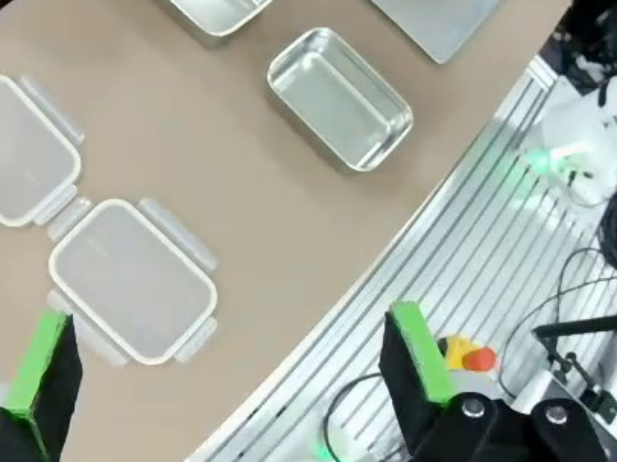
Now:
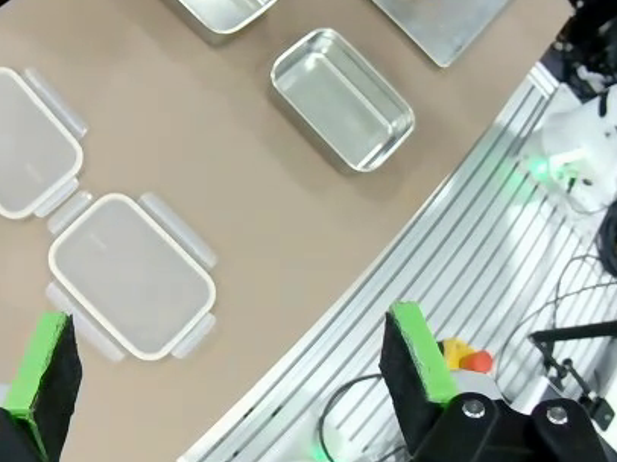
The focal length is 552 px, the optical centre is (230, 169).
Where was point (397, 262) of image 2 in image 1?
[398, 259]
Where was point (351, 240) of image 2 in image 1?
[352, 240]
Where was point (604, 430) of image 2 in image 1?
[609, 424]
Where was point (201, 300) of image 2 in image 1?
[202, 303]
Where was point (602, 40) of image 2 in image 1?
[601, 29]
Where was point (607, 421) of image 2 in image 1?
[611, 414]
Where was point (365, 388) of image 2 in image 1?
[368, 387]
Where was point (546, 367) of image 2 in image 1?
[549, 361]
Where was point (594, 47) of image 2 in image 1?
[593, 37]
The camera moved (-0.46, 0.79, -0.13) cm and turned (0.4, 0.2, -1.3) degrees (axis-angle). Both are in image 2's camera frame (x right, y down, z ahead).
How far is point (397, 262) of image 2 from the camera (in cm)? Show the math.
In image 1: (398, 259)
Lens distortion: too large to triangulate
Depth ≈ 85.0 cm
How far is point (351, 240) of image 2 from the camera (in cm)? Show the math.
In image 1: (352, 240)
Lens distortion: small
Corrected for the turn = (352, 240) rotated by (-0.4, -0.2, 1.3) degrees = (348, 247)
Shift in y = 247 - 240 = 7 px, too small to triangulate
Depth ≈ 69.8 cm
